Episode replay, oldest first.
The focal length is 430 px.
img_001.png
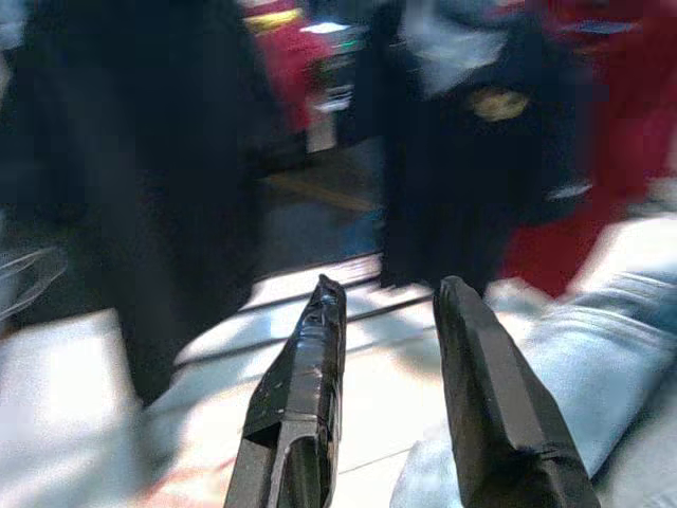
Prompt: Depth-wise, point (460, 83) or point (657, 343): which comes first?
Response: point (657, 343)

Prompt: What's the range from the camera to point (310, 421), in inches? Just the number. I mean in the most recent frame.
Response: 2.5

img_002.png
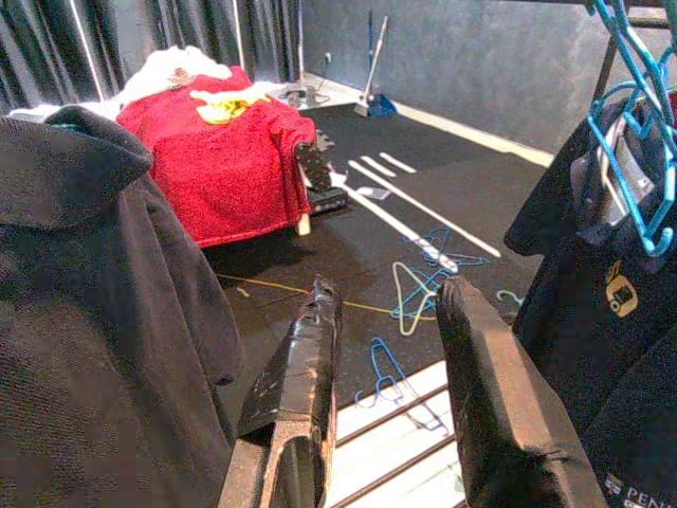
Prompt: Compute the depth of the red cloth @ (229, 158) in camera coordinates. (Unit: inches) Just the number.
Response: 47.9

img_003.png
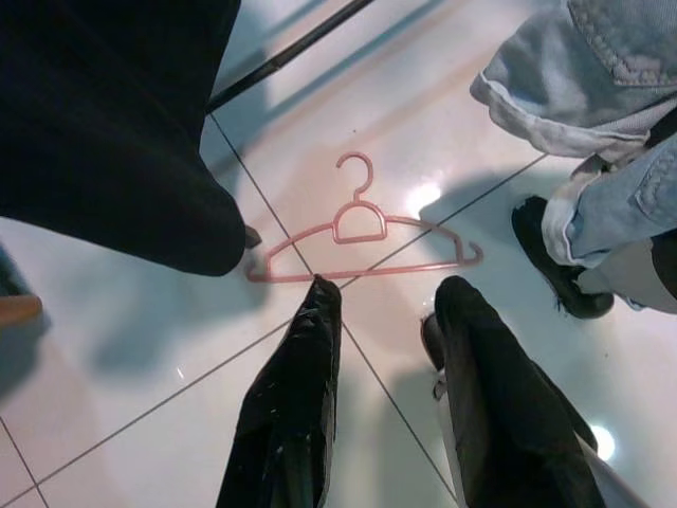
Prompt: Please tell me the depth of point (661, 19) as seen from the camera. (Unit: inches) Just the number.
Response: 8.6

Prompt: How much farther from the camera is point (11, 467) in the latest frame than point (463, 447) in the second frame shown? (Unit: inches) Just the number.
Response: 22.9

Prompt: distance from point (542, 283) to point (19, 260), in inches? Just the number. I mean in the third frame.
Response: 32.2

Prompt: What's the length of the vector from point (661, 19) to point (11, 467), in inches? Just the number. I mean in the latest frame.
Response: 36.5

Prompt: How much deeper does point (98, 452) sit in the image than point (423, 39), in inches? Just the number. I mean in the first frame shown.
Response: 7.0

